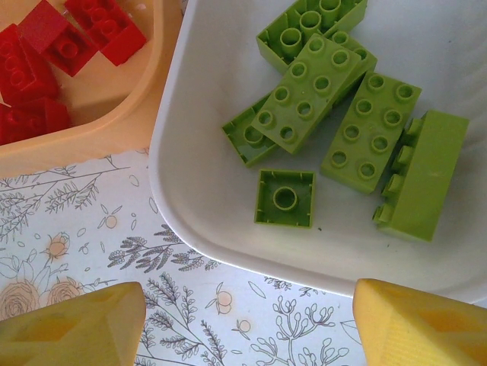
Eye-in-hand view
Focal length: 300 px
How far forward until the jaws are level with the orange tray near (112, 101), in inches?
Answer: Counting only the direction the gripper points, the orange tray near (112, 101) is ahead of the jaw tips by 6.5 in.
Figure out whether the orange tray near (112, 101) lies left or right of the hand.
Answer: The side of the gripper that the orange tray near (112, 101) is on is the left.
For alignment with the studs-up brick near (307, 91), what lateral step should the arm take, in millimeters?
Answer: The TCP must translate sideways to align with the studs-up brick near (307, 91), by 34 mm to the right.
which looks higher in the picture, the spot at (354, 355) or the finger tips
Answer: In the picture, the finger tips appear higher than the spot at (354, 355).
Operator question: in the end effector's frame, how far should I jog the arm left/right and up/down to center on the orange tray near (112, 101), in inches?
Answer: The in-plane displacement from the gripper axis to the orange tray near (112, 101) amounts to 4.1 in to the left and 1.3 in up.
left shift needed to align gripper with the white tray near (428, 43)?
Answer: nope
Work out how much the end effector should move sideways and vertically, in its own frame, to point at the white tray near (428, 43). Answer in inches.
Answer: Aligning the claw with the white tray near (428, 43) in the tool frame takes 4.5 in to the right and 2.9 in up.
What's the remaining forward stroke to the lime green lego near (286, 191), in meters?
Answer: The fingertips would draw level with the lime green lego near (286, 191) after a forward move of 0.081 m.
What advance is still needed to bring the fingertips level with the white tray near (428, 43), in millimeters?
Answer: The white tray near (428, 43) lies ahead of the gripper tips, along the gripper axis, by 134 mm.
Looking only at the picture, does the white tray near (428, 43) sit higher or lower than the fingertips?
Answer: The white tray near (428, 43) is higher in the picture.
